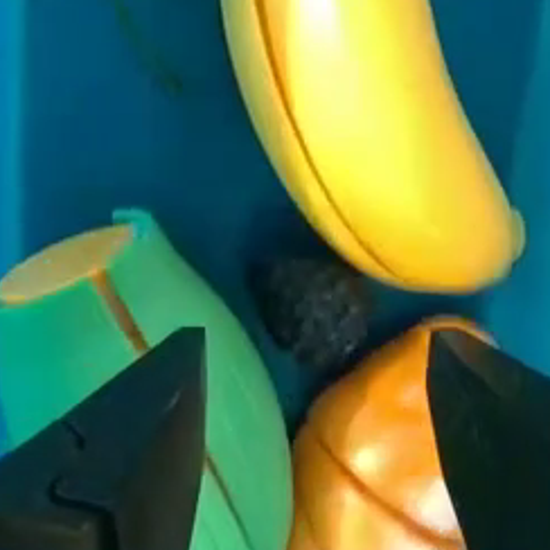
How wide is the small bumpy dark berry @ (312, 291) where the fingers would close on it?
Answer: 0.024 meters.
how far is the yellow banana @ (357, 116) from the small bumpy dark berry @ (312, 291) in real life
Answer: 0.046 meters.
